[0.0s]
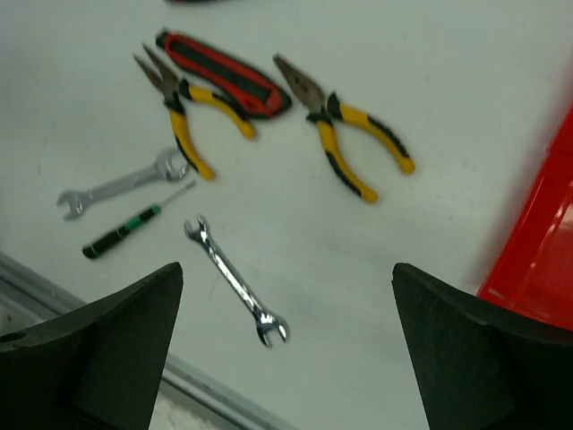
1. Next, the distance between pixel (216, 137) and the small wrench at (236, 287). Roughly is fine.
146 mm.
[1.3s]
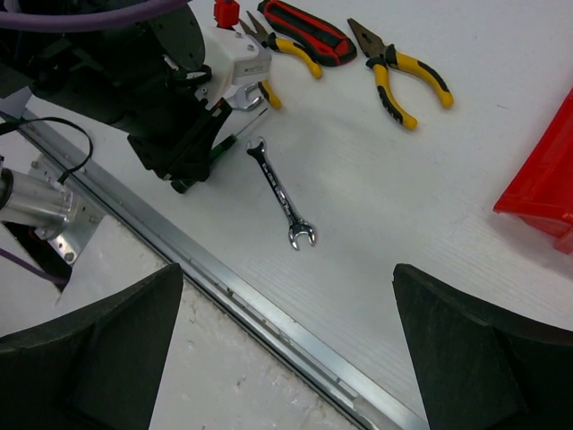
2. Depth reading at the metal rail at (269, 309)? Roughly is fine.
355 mm.
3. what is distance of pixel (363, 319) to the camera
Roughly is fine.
318 mm.
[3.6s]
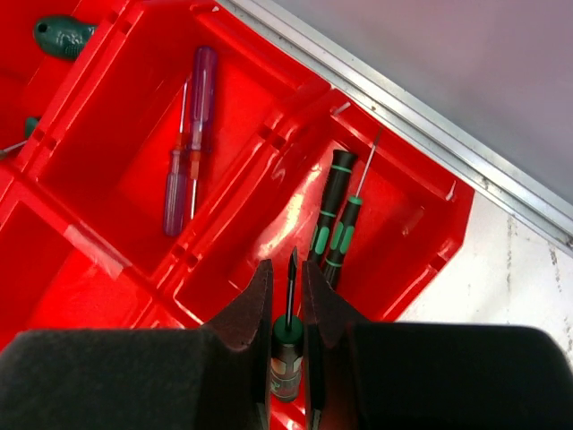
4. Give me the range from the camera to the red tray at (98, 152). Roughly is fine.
256 mm.
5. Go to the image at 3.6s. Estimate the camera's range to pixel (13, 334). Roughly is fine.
299 mm.
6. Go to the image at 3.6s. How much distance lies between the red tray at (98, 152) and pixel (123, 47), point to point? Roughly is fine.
79 mm.
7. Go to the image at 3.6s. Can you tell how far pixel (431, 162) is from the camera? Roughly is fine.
229 mm.
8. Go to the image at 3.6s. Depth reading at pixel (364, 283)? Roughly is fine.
271 mm.
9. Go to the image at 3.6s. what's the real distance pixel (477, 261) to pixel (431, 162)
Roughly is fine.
91 mm.
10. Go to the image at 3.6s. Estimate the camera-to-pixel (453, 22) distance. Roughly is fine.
202 mm.
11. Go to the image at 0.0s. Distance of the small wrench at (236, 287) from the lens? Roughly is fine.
335 mm.
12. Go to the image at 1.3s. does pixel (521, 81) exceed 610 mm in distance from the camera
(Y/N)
N.
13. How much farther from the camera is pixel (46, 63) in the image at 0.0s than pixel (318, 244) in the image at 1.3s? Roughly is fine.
56 mm.
